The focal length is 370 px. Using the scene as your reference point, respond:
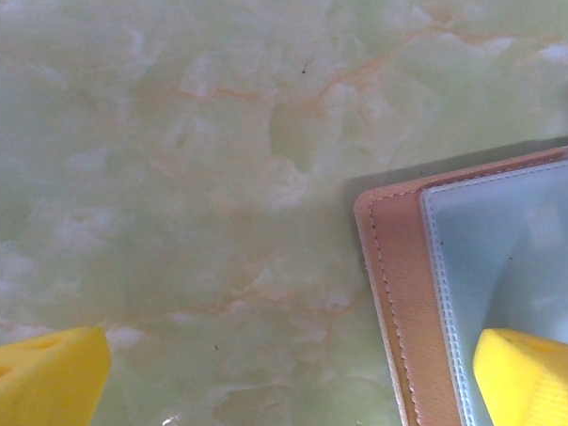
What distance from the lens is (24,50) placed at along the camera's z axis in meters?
0.103

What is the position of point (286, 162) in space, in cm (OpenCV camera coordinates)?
(0.1, -1.4, 10.3)

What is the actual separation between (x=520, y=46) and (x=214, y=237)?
104 mm

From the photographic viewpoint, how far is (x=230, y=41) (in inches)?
4.10

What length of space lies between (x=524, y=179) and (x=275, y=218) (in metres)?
0.066

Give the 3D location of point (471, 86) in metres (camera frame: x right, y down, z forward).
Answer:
(0.054, -0.036, 0.105)

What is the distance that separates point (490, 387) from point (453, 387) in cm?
1.5

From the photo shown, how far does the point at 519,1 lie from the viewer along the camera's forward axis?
106 millimetres

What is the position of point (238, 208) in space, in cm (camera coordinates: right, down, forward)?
(-1.3, -0.1, 10.2)

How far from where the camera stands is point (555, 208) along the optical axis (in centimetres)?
9.5

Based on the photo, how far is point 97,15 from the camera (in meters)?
0.104

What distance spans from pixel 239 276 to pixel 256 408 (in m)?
0.036

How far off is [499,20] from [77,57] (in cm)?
12.2

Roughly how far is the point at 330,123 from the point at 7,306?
10.2cm

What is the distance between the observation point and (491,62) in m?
0.105

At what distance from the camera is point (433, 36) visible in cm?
10.5

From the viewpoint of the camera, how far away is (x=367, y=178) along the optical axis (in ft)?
0.339

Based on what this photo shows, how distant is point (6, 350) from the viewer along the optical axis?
7.5 centimetres
